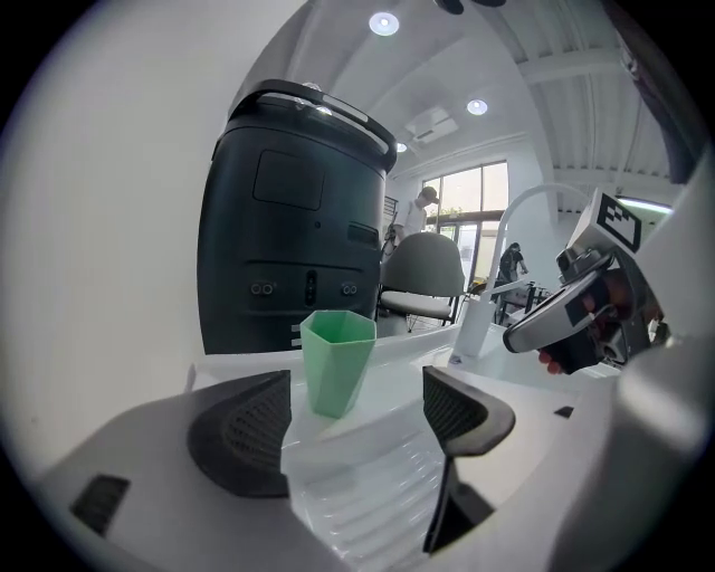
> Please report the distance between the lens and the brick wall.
brick wall not visible
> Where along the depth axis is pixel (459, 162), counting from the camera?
roughly 4290 mm
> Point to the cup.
(336, 361)
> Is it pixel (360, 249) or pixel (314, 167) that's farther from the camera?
pixel (360, 249)
